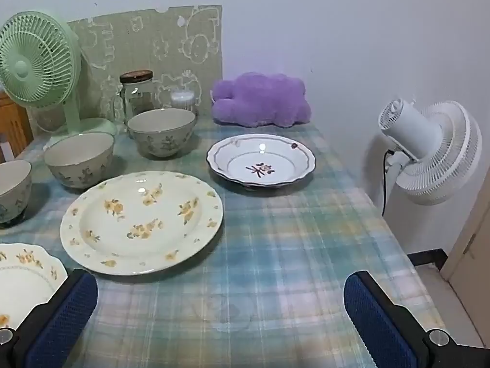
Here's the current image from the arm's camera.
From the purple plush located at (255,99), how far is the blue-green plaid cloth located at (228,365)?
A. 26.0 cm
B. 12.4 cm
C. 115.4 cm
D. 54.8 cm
D
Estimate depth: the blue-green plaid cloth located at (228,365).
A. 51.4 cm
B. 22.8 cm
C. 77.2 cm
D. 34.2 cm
B
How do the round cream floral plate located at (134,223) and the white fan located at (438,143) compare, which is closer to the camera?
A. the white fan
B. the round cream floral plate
B
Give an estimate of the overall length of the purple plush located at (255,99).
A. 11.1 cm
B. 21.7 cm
B
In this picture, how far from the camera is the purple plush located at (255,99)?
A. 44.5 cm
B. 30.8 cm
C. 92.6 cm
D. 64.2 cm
D
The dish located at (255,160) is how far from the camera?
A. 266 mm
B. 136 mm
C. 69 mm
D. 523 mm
D
